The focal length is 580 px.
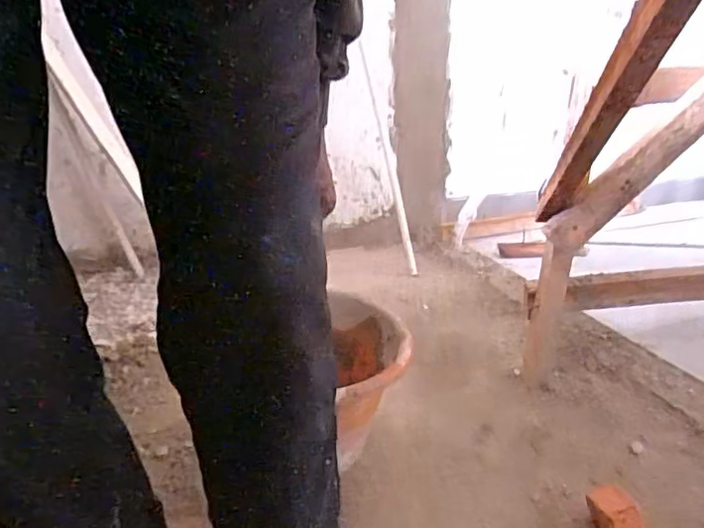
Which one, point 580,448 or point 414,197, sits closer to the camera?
point 580,448

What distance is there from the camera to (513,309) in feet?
4.352

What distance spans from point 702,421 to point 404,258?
89.4cm

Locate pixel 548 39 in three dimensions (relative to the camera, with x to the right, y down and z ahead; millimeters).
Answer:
(841, -935, 2411)

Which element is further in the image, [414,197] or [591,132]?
[414,197]

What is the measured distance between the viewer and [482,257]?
1.626 metres

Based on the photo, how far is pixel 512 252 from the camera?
5.284 feet

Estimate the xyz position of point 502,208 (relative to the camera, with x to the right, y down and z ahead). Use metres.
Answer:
(0.475, -0.169, 1.760)

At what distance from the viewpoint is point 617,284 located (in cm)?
99.9

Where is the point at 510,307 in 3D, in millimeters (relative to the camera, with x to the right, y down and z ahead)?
(385, 105, 1339)

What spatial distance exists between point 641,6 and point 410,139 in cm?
111.6

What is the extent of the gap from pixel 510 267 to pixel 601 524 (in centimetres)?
95.2

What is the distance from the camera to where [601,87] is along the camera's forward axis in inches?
25.61

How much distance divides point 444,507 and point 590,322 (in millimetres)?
599

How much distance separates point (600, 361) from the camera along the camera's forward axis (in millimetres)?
1077

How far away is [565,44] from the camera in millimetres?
2396

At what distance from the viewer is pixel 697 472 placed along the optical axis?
0.766 meters

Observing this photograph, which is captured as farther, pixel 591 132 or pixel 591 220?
pixel 591 220

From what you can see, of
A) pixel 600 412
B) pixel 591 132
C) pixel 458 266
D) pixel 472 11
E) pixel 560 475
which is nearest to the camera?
pixel 591 132

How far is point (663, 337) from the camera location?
124.9 centimetres

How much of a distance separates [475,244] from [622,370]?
725mm

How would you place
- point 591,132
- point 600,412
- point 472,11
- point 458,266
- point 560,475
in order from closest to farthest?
point 591,132
point 560,475
point 600,412
point 458,266
point 472,11

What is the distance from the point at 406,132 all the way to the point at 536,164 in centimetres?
91.6
